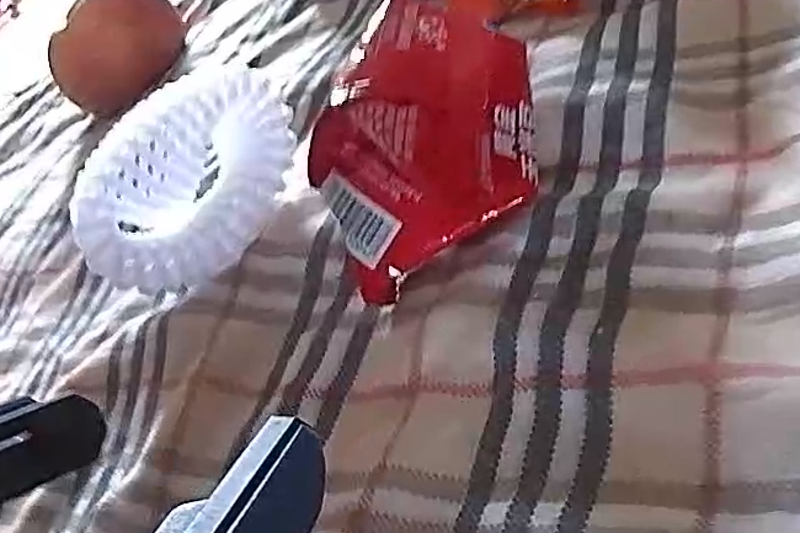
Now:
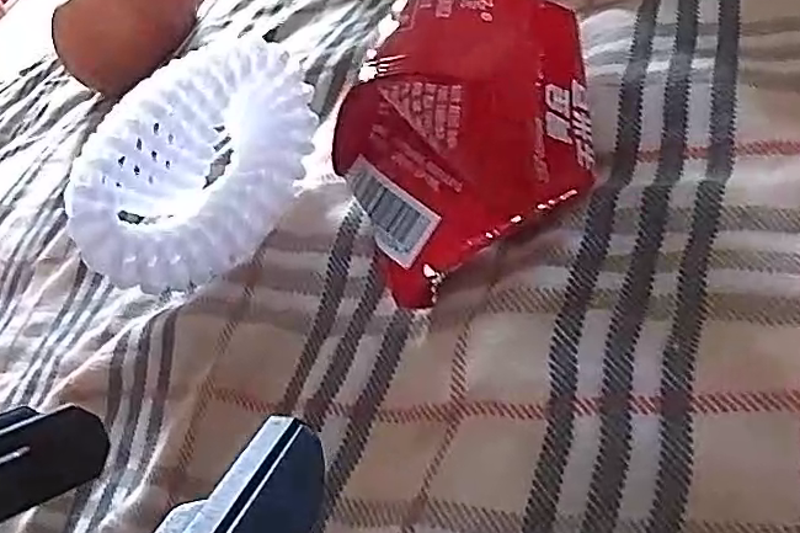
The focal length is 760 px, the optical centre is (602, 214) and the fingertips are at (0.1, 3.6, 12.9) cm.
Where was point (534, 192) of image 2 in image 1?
[483, 201]
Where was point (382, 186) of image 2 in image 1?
[351, 197]
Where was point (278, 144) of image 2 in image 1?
[262, 161]
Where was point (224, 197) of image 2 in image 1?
[213, 209]
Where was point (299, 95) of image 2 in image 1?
[280, 116]
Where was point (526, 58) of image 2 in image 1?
[477, 83]
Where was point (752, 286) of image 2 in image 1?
[671, 279]
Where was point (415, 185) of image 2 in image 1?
[380, 196]
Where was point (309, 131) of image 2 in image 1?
[289, 149]
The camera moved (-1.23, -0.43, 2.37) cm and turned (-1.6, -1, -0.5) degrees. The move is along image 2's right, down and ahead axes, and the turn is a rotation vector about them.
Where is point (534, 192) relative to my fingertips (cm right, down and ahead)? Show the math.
In image 1: (483, 201)
Lens distortion: small
Corrected for the turn = (483, 201) rotated by (1.6, 1, 0.5) degrees = (497, 179)
Disparity in x = 497 - 534 = -37 px
Pixels from centre = 497 - 602 = -105 px
Depth = (focal length * move right - pixels from centre * move ahead) / disparity = (760 * (-1.23) - (-105) * 2.37) / (-37) = (-934.8 - (-248.85)) / (-37) = -685.95 / (-37) = 18.5 cm
Right of the camera = (x - centre x) * depth / focal length = (534 - 602) * 18.5 / 760 = -1.7 cm
Down from the camera = (y - centre y) * depth / focal length = (192 - 214) * 18.5 / 760 = -0.5 cm
Offset = (right, down, depth) - fingertips = (-1.7, -0.5, 18.5) - (0.1, 3.6, 12.9) = (-1.8, -4.1, 5.6) cm
Would closing now pinch that exact spot? no
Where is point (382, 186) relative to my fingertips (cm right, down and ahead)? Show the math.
In image 1: (351, 197)
Lens distortion: too large to triangulate
Depth by eye ~ 18.4 cm
Right of the camera ~ -5.5 cm
Down from the camera ~ -0.7 cm
Offset = (right, down, depth) - fingertips = (-5.5, -0.7, 18.4) - (0.1, 3.6, 12.9) = (-5.6, -4.3, 5.5) cm
Would closing now pinch that exact spot? no
